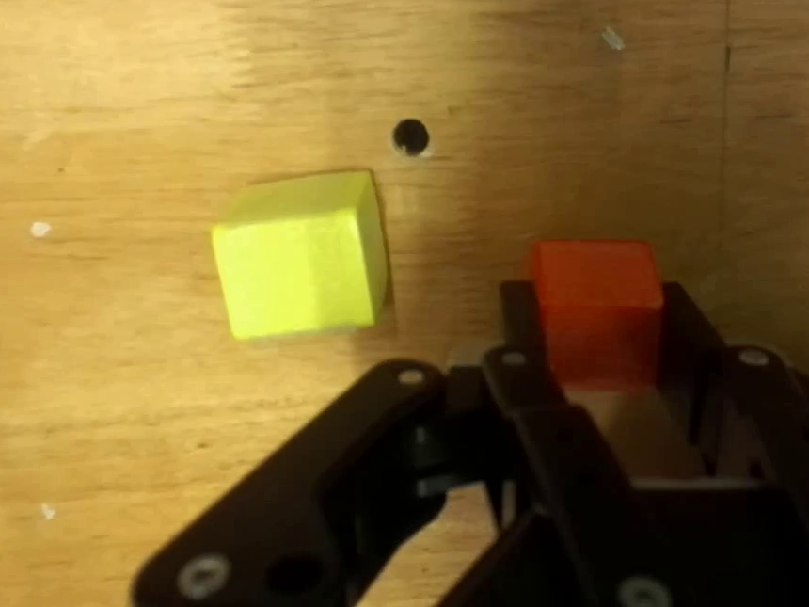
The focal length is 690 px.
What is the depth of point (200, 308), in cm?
19.0
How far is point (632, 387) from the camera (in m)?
0.158
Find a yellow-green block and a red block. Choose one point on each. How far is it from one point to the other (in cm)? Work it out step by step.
Yellow-green block: pixel (297, 236), depth ≈ 15.4 cm
Red block: pixel (598, 285), depth ≈ 15.7 cm
Difference across the image ≈ 6.9 cm
Depth difference = 15.7 − 15.4 = 0.3 cm
Straight-line distance = √(difference across the image² + depth difference²) = √(6.9² + 0.3²) = 6.9 cm
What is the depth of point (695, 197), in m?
0.180
